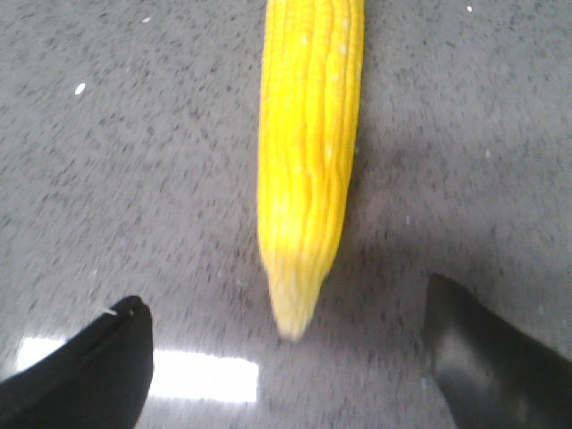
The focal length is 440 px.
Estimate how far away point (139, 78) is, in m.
0.254
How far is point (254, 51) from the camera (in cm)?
25.9
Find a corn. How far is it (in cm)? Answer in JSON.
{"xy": [313, 57], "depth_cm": 20.9}
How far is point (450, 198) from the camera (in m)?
0.245
